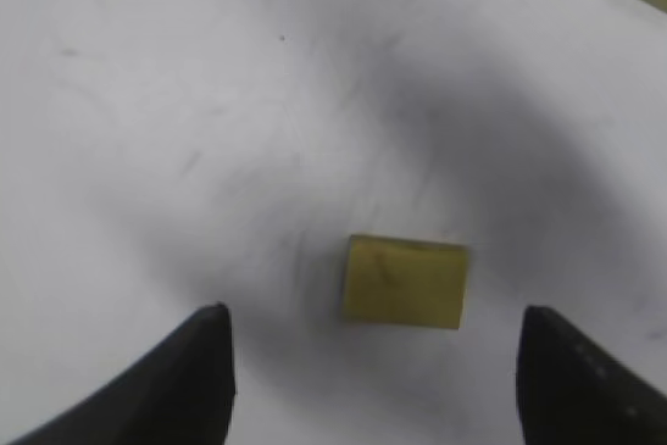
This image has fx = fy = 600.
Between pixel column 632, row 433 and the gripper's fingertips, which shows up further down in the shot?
Pixel column 632, row 433 is further down in the shot.
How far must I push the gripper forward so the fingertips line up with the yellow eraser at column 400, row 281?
0.043 meters forward.
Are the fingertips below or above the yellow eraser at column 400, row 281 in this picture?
The fingertips appear below the yellow eraser at column 400, row 281 in the picture.
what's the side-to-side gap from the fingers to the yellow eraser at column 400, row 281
0.008 meters to the right or so.
